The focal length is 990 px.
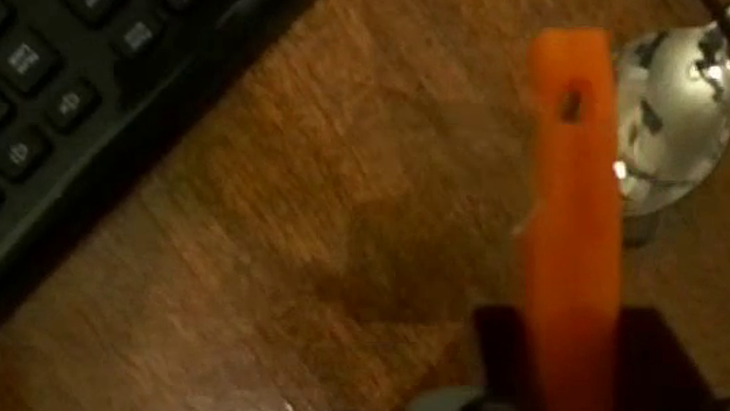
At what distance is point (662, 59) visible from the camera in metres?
0.29

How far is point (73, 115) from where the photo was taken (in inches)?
10.83

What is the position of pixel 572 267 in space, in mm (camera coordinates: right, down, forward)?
(32, 10, 152)

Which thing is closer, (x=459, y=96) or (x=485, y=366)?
(x=485, y=366)

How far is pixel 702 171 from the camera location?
289 millimetres

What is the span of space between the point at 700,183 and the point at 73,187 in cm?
18.5

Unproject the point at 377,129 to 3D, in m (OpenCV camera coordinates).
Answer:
(0.004, -0.023, 0.302)

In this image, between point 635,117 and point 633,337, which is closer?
point 633,337

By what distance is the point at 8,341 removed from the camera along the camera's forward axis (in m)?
0.29

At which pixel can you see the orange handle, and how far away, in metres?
(570, 225), 0.152 metres

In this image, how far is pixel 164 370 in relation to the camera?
294 mm

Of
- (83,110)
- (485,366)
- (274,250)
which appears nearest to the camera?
(485,366)

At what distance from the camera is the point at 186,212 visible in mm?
298

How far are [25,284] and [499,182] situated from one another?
0.14 m

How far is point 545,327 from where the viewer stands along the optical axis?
0.15m

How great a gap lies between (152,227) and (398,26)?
0.313 feet

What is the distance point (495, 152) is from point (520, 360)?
0.16m

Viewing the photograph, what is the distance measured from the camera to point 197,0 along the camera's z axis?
0.919 ft
